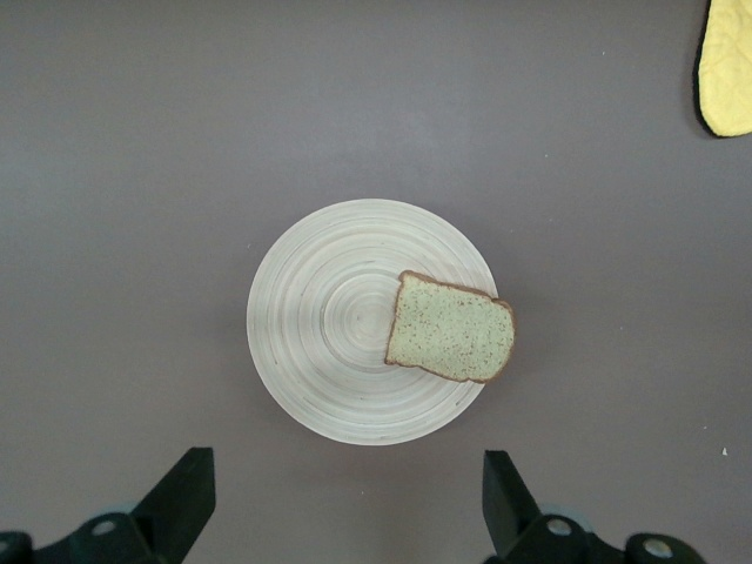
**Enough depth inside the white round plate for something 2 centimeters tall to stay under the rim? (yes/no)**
yes

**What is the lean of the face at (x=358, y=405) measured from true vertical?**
75 deg

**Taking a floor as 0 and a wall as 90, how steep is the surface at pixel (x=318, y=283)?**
13 deg

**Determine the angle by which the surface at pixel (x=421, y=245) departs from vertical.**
70 deg

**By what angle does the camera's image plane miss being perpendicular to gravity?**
9 deg

